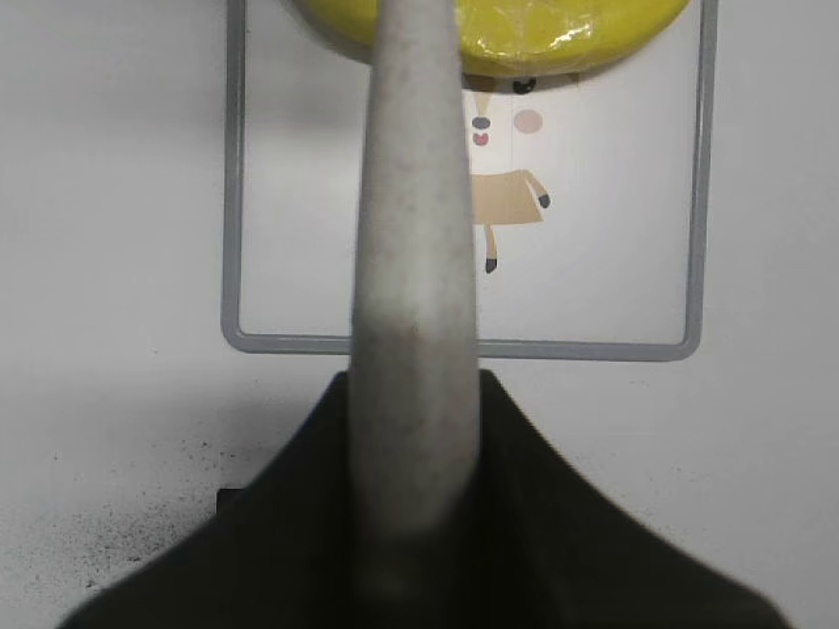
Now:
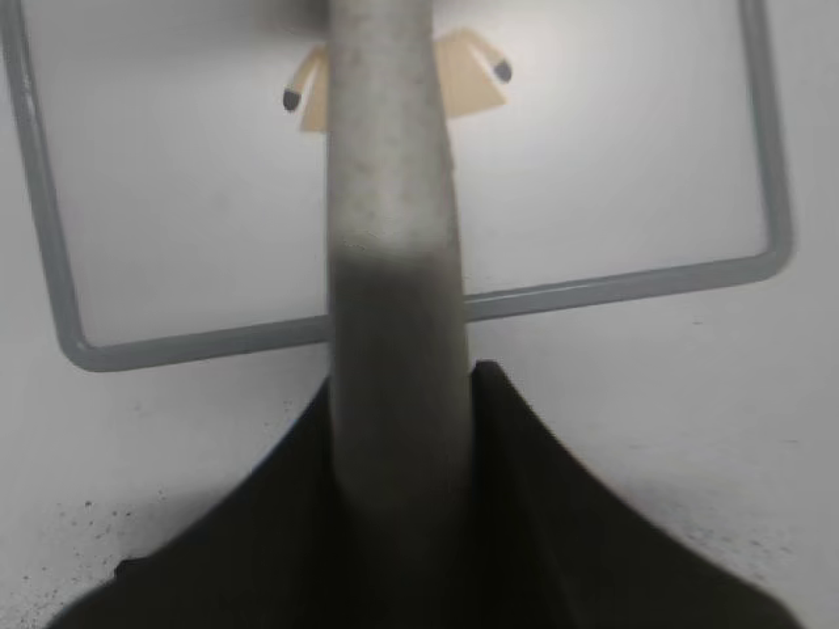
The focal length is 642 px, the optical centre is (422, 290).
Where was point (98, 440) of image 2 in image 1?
[224, 399]
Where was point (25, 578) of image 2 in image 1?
[142, 494]
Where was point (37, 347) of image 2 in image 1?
[196, 327]
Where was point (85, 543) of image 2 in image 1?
[196, 472]
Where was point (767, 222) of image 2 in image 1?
[682, 326]
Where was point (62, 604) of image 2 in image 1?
[165, 517]
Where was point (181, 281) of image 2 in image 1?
[311, 299]
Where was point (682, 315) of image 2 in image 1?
[624, 376]
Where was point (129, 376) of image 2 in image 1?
[256, 357]
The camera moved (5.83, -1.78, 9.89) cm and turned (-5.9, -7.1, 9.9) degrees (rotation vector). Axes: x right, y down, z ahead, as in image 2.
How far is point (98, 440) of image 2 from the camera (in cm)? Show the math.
Same point in image 1: (224, 399)
Lens distortion: small
Without the rotation = (224, 399) rotated by (5.9, 7.1, -9.9) degrees = (325, 354)
Parallax in x = 325 - 98 = 227 px
Pixels from centre = 325 - 422 = -97 px
Depth = (focal length * move right - pixels from centre * move ahead) / parallax = (642 * 5.83 - (-97) * 9.89) / 227 = (3742.86 - (-959.33)) / 227 = 4702.19 / 227 = 20.7 cm
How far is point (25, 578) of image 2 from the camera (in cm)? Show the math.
Same point in image 1: (142, 494)
Lens distortion: small
Without the rotation = (142, 494) rotated by (5.9, 7.1, -9.9) degrees = (269, 452)
Parallax in x = 269 - 25 = 244 px
Pixels from centre = 269 - 422 = -153 px
Depth = (focal length * move right - pixels from centre * move ahead) / parallax = (642 * 5.83 - (-153) * 9.89) / 244 = (3742.86 - (-1513.17)) / 244 = 5256.03 / 244 = 21.5 cm
